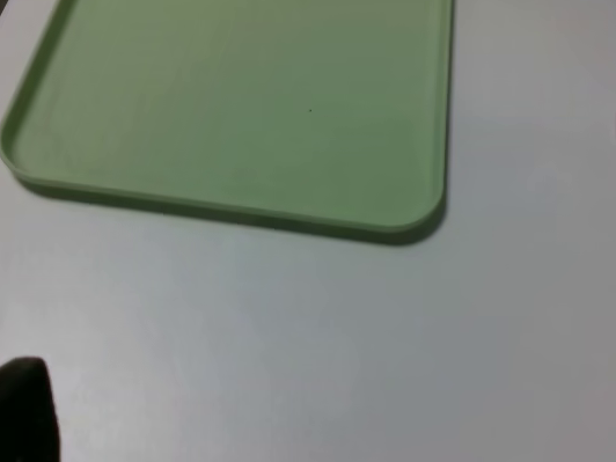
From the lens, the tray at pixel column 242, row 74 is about 46 cm away.
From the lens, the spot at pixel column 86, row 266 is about 39 cm away.
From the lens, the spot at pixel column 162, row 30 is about 48 cm away.
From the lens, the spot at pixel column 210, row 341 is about 37 cm away.
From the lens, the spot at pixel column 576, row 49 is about 49 cm away.
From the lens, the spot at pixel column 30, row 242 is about 39 cm away.
